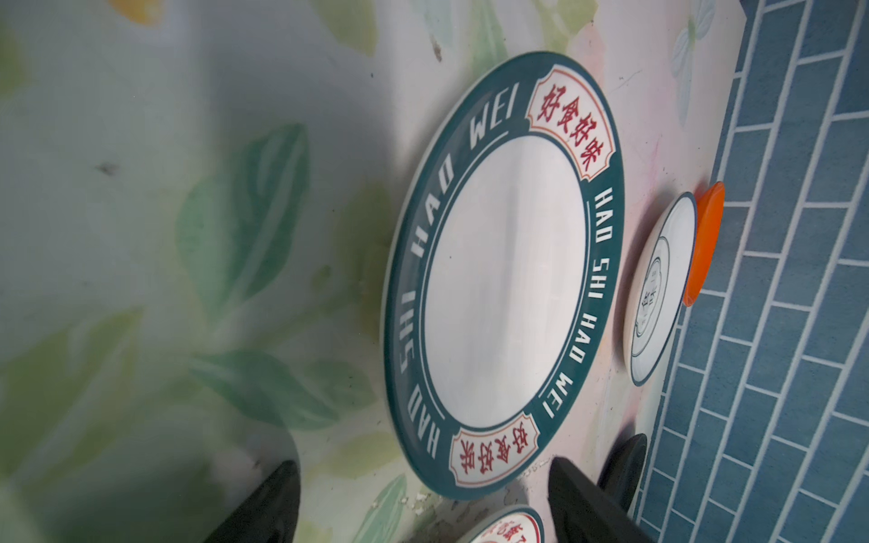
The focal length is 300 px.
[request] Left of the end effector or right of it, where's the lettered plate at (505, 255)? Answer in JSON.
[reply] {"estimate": "right"}
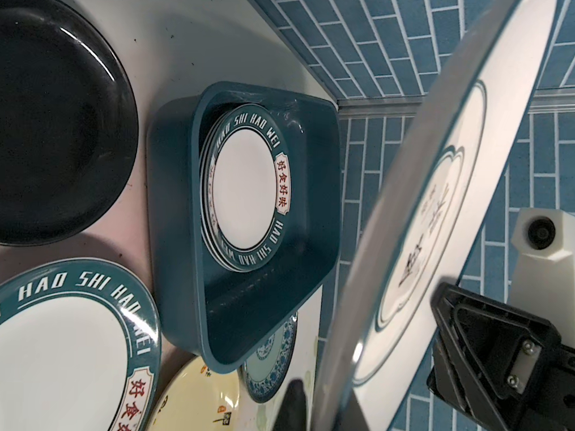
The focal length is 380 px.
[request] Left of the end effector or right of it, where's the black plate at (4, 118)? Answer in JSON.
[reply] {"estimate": "left"}
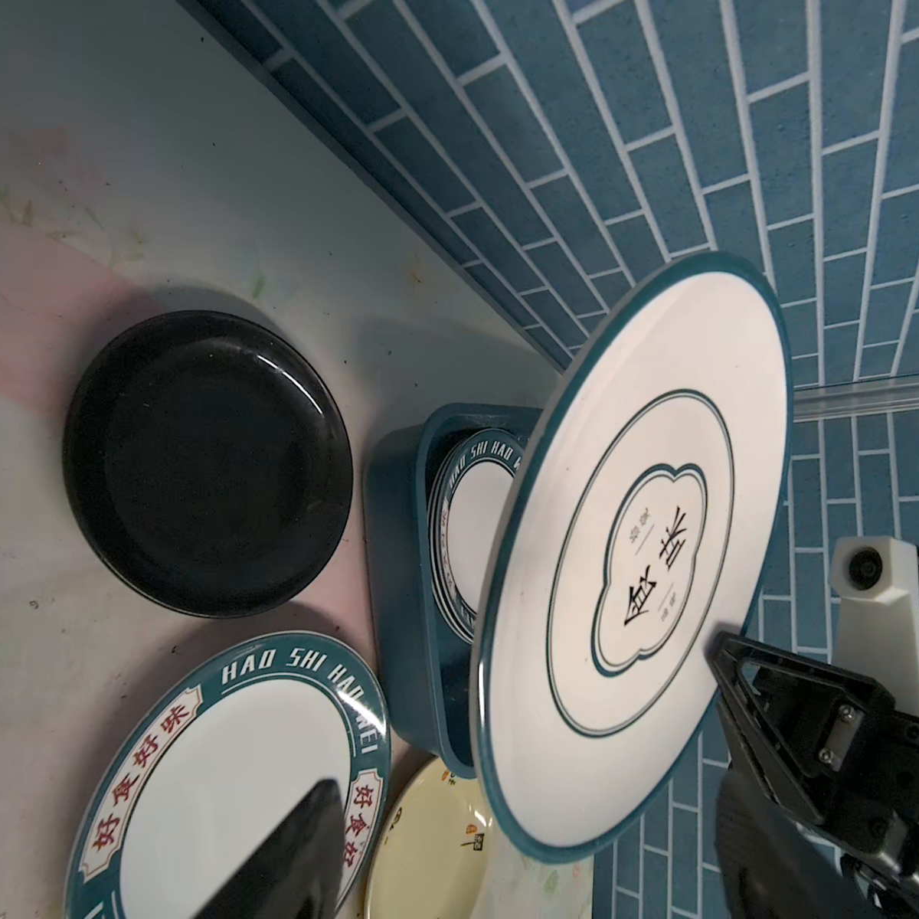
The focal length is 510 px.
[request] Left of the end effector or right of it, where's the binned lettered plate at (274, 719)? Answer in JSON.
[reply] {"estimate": "left"}
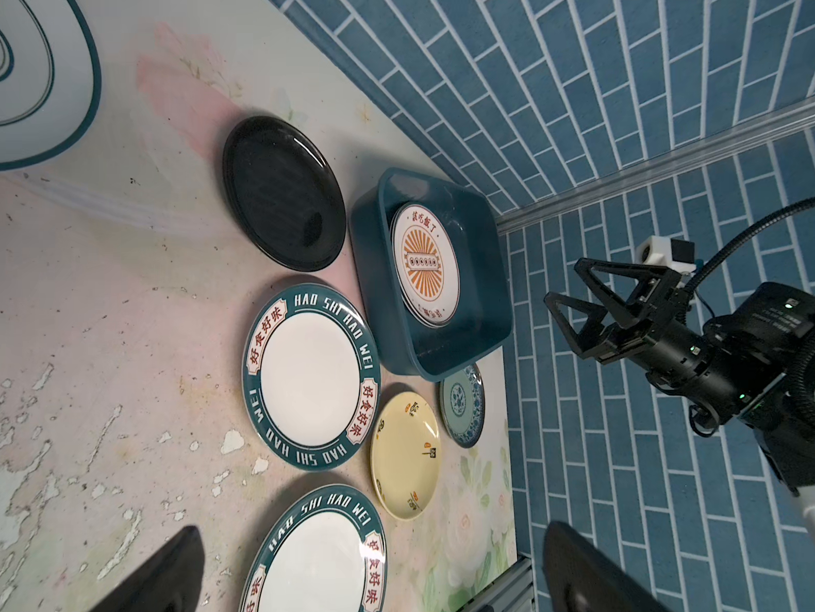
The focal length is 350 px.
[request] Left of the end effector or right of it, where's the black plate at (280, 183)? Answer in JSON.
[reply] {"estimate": "left"}
